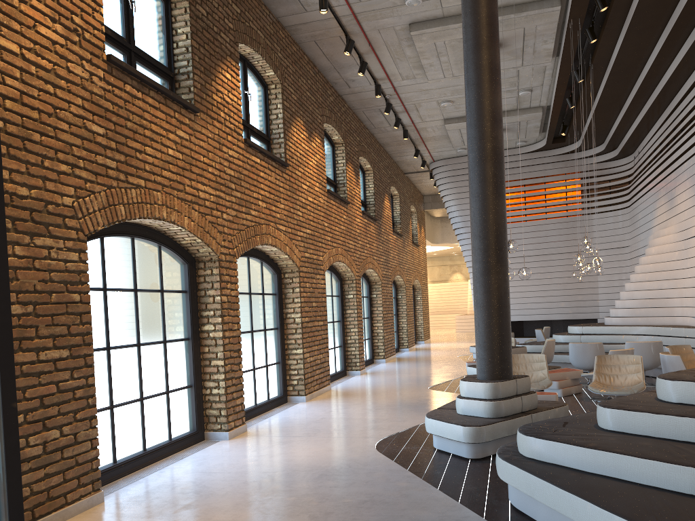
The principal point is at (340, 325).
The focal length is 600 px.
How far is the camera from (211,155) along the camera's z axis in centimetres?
713

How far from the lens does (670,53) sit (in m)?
10.2

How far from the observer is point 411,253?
21.6 metres

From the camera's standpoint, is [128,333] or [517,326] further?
[517,326]

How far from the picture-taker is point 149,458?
6.24m

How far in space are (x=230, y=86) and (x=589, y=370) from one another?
7.33m

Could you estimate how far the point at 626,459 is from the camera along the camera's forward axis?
3.69 m

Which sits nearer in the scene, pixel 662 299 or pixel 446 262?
pixel 662 299

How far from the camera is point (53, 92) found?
4659 millimetres

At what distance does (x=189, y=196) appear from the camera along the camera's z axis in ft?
21.6

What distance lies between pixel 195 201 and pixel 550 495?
485 centimetres

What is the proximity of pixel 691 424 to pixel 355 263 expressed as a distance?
10.2 m

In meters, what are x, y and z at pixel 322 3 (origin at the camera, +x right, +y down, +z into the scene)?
(-0.26, -4.60, 8.54)

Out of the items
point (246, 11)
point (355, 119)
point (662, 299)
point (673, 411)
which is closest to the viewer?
point (673, 411)

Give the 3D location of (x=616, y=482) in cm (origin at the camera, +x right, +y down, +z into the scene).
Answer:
(171, 97, 370)

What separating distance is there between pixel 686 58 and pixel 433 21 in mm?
4276

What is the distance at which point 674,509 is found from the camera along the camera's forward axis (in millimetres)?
3196

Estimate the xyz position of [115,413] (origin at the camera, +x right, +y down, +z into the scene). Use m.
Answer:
(-2.19, 0.86, 5.83)

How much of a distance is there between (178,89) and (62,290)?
3.27 m

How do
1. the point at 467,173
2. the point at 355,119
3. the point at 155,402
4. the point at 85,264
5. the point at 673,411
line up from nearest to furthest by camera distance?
the point at 673,411 < the point at 85,264 < the point at 155,402 < the point at 355,119 < the point at 467,173

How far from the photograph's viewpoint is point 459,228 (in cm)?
1940

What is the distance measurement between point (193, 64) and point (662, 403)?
19.3 feet

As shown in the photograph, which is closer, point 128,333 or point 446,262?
point 128,333
